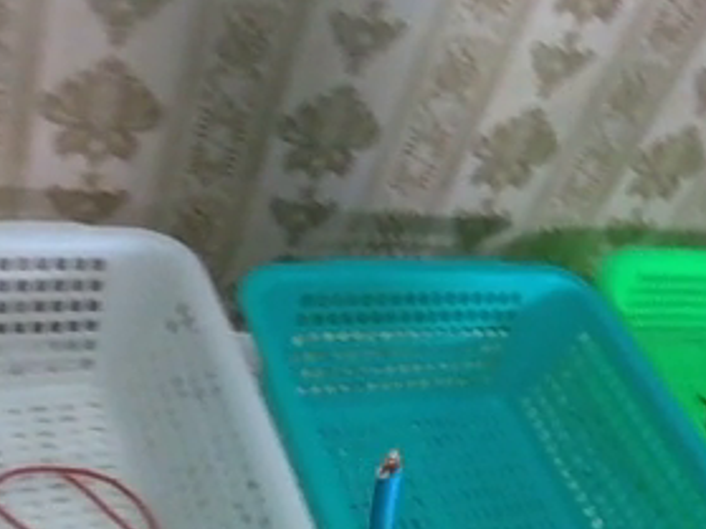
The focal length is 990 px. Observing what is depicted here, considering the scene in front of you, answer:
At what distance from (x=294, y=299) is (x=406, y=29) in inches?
6.87

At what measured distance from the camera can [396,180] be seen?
67.2 cm

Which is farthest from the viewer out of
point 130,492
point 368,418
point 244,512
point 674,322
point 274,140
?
point 674,322

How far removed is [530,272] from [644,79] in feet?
0.51

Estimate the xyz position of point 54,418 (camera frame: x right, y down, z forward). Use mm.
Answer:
(-176, 92, 578)

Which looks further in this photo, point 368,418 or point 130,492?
point 368,418

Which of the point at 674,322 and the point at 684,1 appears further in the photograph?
the point at 674,322

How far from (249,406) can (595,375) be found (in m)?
0.27

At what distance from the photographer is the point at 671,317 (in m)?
0.81

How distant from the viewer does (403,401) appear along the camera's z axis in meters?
0.68

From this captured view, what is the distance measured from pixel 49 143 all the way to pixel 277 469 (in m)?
0.23

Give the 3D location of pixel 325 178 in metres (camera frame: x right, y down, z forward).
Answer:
(-0.018, -0.055, 0.650)

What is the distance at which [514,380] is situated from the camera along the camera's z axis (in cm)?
70.9

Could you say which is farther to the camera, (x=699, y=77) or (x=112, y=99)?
(x=699, y=77)

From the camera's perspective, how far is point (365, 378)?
2.178 ft

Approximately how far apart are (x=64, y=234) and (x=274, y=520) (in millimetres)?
209

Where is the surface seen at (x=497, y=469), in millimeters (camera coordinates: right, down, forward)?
(98, 140, 667)

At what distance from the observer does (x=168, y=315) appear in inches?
22.38

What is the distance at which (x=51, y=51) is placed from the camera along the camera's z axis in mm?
530

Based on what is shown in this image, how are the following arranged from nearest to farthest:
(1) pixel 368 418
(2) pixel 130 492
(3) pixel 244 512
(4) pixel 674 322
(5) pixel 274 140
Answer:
(3) pixel 244 512
(2) pixel 130 492
(5) pixel 274 140
(1) pixel 368 418
(4) pixel 674 322

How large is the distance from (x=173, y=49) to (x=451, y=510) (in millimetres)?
330

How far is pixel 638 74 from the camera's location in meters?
0.68

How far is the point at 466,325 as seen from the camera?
0.68 m
